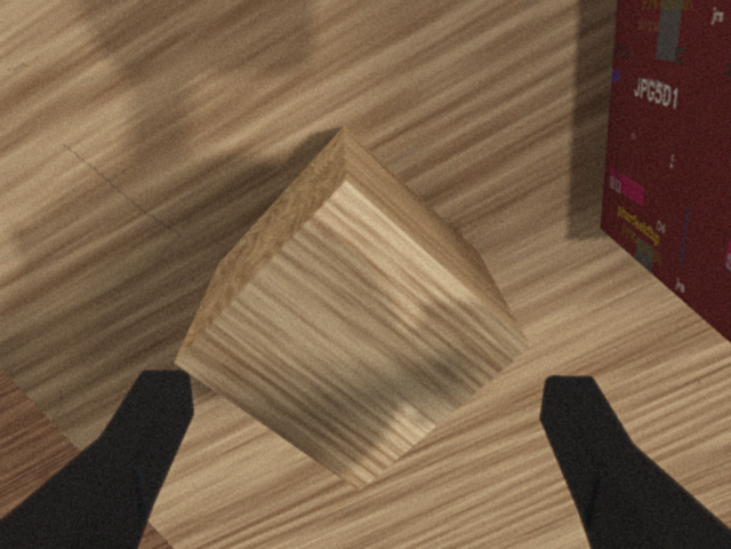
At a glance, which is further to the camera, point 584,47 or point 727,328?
point 584,47

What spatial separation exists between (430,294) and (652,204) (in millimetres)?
65

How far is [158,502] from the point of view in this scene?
0.742 ft

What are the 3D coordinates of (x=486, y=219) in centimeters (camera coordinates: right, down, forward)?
(3.7, -1.7, 18.6)

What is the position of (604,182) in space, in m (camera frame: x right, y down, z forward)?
(0.071, -0.027, 0.181)

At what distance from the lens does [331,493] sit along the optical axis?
22.8 centimetres

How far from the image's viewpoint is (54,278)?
188 mm

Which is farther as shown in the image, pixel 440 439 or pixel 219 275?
pixel 440 439

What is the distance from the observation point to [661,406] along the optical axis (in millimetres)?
217

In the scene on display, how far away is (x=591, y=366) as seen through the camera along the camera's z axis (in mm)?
209

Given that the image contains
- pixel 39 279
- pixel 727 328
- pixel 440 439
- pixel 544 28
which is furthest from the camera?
pixel 440 439

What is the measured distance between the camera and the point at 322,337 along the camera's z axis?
0.135m

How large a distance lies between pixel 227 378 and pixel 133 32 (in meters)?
0.094

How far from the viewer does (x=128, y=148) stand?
17.3cm

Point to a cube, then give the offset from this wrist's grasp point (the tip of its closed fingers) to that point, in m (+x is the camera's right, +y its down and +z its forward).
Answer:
(351, 317), offset (-0.003, -0.014, 0.014)

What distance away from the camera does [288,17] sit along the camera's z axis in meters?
0.161

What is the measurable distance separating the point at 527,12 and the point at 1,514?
3.851ft

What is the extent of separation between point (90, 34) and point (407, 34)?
83mm
